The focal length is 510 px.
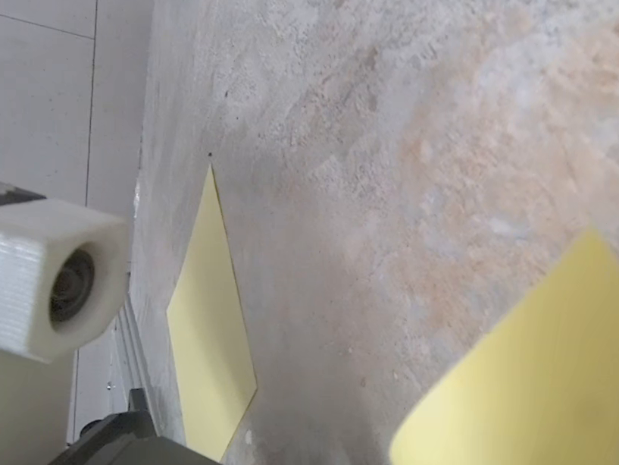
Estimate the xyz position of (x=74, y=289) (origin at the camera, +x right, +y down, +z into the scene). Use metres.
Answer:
(-0.060, 0.015, 0.158)

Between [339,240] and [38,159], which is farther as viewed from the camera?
[38,159]

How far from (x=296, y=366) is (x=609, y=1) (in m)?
0.167

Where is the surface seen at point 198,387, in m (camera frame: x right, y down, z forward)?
(-0.066, 0.094, 0.355)

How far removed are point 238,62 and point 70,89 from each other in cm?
41.8

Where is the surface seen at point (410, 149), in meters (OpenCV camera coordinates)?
(0.030, -0.022, 0.146)

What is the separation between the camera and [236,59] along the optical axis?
0.309m

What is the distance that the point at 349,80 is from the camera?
7.20 inches

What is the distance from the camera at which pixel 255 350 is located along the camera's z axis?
0.849 feet

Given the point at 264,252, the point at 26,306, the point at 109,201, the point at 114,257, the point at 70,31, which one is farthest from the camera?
the point at 109,201

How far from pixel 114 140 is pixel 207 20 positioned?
1.155 feet

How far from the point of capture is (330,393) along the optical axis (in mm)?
183

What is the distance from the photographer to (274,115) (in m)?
0.248

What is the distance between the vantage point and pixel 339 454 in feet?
0.575

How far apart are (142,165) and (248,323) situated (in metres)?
0.380

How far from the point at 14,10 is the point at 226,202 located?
43.3 centimetres

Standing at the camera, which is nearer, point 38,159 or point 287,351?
point 287,351

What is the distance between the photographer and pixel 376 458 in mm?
153

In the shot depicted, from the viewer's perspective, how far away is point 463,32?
0.126 metres

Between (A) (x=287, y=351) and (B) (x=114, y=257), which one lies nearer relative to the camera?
(B) (x=114, y=257)

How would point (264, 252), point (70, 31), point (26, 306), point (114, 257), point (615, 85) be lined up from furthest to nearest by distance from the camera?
point (70, 31), point (264, 252), point (114, 257), point (26, 306), point (615, 85)

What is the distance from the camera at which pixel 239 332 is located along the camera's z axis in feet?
0.922

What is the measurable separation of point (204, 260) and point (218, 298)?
0.141ft
